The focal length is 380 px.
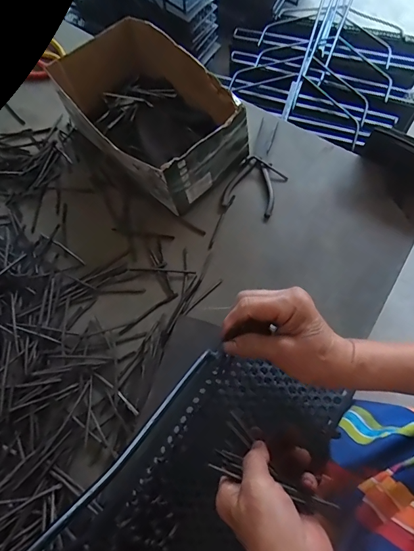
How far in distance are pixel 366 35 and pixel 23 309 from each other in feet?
4.900

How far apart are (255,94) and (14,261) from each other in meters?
1.011

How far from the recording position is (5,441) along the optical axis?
476mm

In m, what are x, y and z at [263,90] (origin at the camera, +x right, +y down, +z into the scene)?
(0.186, -0.614, 1.271)

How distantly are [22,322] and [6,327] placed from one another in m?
0.021

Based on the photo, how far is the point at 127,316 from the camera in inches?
21.15

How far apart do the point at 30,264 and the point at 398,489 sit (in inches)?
21.27

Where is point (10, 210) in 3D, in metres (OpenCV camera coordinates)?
(-0.319, -0.105, 0.625)

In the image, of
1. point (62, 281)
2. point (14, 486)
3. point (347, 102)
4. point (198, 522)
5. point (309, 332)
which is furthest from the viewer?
point (347, 102)

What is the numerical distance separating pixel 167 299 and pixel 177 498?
0.839ft

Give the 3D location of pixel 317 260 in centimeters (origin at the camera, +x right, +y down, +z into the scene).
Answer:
(16.3, -2.2, 56.7)

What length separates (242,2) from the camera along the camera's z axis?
4.804 ft

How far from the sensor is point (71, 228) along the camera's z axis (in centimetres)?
60.6

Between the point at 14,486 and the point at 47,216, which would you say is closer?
the point at 14,486

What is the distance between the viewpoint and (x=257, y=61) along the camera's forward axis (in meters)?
1.332

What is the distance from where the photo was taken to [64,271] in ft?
1.861

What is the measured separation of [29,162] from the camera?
2.184 ft

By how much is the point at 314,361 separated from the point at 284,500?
4.31 inches

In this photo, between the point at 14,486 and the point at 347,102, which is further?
the point at 347,102

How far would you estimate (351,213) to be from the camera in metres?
0.597

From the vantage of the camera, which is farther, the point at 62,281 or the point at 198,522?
the point at 62,281

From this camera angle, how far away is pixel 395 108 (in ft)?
3.945

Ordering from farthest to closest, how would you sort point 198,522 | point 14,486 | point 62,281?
point 62,281 > point 14,486 > point 198,522
